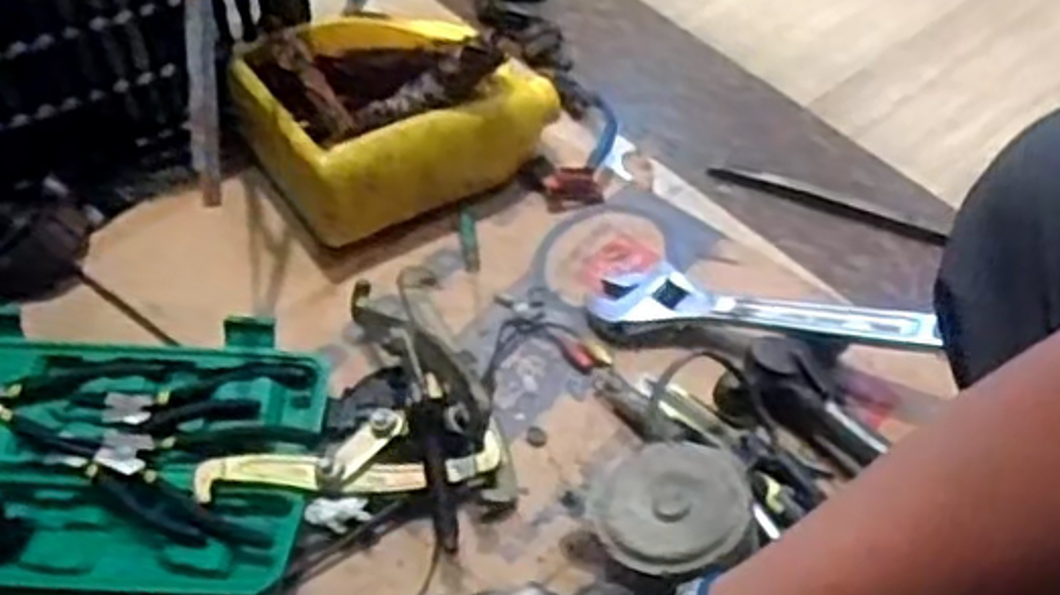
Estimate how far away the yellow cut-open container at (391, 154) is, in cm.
93.3
